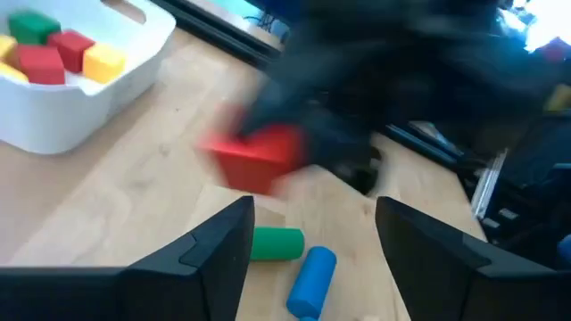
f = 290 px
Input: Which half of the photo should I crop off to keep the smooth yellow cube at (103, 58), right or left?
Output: right
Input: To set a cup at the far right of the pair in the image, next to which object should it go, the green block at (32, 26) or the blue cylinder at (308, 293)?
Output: the blue cylinder
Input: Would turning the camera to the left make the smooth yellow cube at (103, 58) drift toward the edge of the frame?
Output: no
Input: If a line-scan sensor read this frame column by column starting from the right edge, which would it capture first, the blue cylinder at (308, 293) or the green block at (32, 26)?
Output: the blue cylinder
